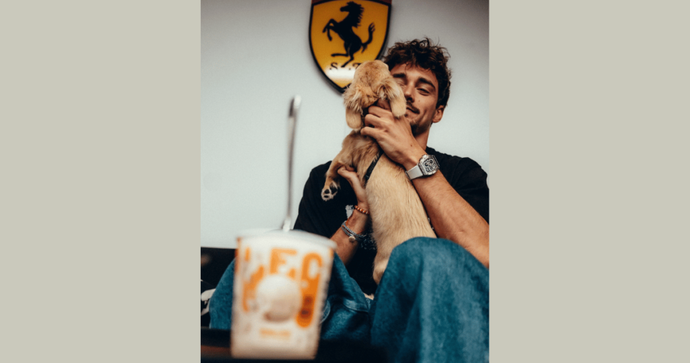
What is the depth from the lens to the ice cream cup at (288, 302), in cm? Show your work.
Opposite edges: (281, 230), (281, 359)
Physical size across the line of sight ≈ 15.8 cm
Size in pixels = 359 − 230 = 129 px
Focal length ≈ 380 px
Depth = focal length × physical size / size in pixels = 380 × 15.8 / 129 = 46.5 cm
